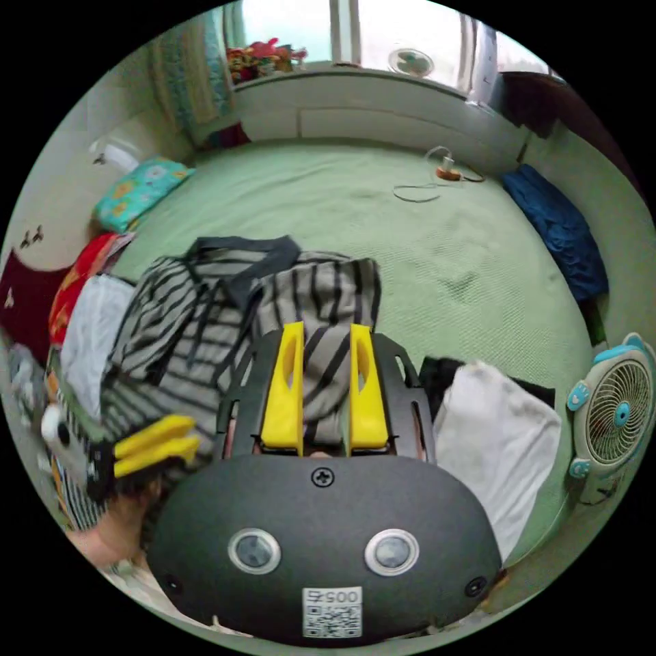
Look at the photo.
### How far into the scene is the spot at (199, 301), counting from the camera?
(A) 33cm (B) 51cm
(A)

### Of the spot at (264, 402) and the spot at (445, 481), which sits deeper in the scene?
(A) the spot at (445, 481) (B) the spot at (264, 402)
(B)

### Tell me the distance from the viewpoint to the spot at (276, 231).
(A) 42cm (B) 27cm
(A)

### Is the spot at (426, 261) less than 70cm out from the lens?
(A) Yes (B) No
(A)

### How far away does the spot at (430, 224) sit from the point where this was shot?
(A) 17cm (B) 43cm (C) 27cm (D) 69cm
(B)

